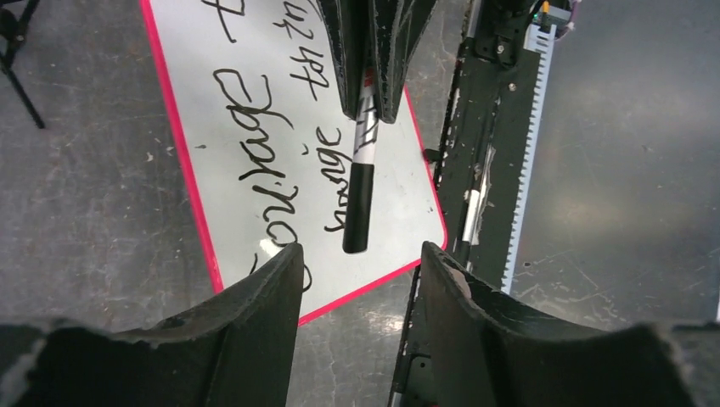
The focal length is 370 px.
Ignoring sideways offset, the whiteboard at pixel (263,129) is ahead of the fingertips along the approach axis by 0.152 m.
To center on the whiteboard, the arm must translate left.
The side offset from the fingertips to the marker at pixel (356,232) works out to 0.002 m to the left.
Projected onto the approach axis, the distance from the fingertips to the marker at pixel (356,232) comes to 0.017 m.
